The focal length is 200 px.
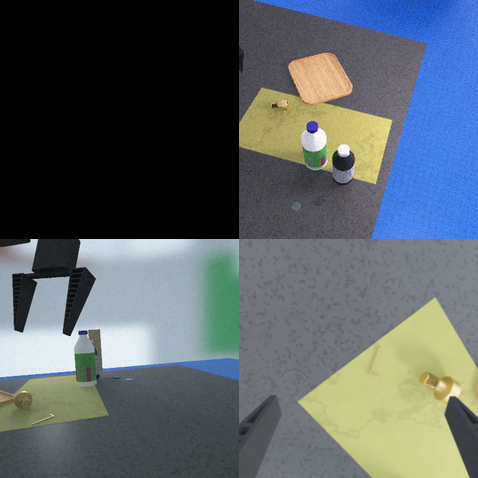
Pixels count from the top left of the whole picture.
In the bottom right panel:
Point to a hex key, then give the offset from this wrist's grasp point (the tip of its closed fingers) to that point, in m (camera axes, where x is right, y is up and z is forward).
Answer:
(373, 363), offset (0.019, 0.021, 0.165)

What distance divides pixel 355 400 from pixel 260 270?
0.21 meters

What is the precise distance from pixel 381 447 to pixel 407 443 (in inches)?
1.68

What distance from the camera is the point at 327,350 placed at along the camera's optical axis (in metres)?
0.28

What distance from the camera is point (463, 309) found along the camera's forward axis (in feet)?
0.93

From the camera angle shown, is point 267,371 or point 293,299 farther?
point 267,371

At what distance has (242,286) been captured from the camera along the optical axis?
25.1cm

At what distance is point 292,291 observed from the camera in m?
0.26

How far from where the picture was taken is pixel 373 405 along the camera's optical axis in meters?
0.31

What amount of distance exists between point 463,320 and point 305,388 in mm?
246

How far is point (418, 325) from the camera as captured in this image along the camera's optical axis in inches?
11.10

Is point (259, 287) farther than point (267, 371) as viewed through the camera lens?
No

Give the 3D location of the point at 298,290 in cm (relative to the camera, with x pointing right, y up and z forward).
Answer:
(-7.5, 8.5, 25.8)

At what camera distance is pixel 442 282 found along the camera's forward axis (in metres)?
0.27

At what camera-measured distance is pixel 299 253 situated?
247 millimetres

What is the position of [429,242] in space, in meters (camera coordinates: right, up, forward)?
(0.091, 0.148, 0.256)

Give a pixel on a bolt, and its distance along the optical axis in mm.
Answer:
(440, 386), 278 mm
